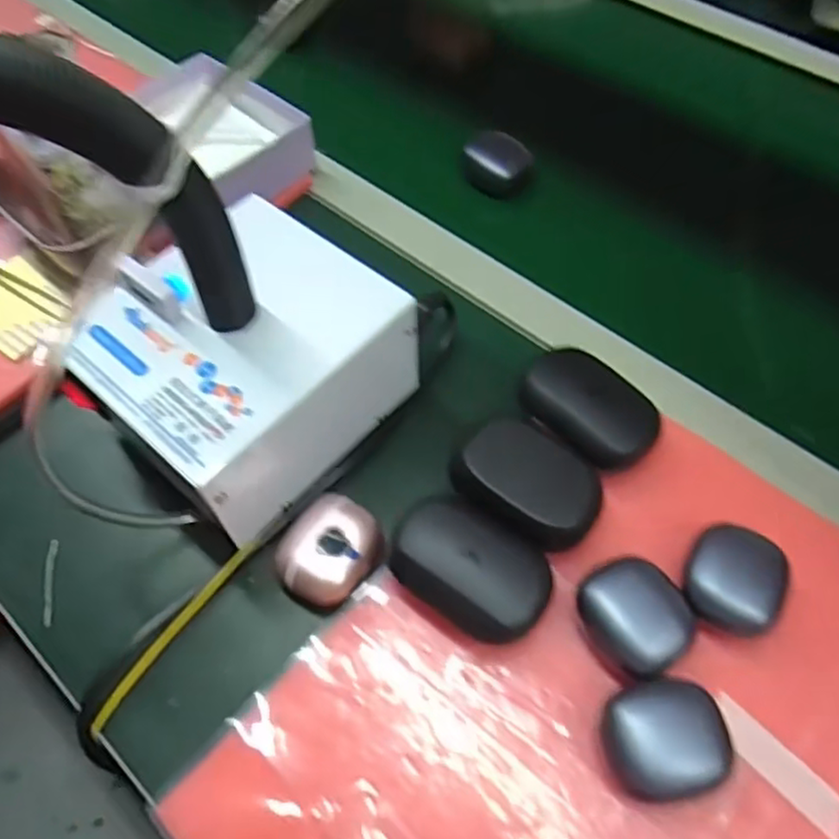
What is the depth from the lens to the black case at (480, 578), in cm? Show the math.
Edges: (399, 523), (540, 616)
Physical span parallel to the image plane ≈ 9.0 cm
Apparent span = √((540 - 399)² + (616 - 523)²) = 169 px
Focal length ≈ 670 px
Distance from the camera = focal length × physical span / apparent span = 670 × 9.0 / 169 = 35.7 cm
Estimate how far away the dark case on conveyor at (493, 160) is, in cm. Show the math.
Edges: (462, 163), (534, 163)
Physical span parallel to the image plane ≈ 6.0 cm
Apparent span = 534 - 462 = 72 px
Distance from the camera = focal length × physical span / apparent span = 670 × 6.0 / 72 = 55.8 cm
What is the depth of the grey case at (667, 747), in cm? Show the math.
Edges: (601, 739), (730, 739)
Physical span parallel to the image plane ≈ 6.2 cm
Apparent span = 730 - 601 = 129 px
Distance from the camera = focal length × physical span / apparent span = 670 × 6.2 / 129 = 32.2 cm
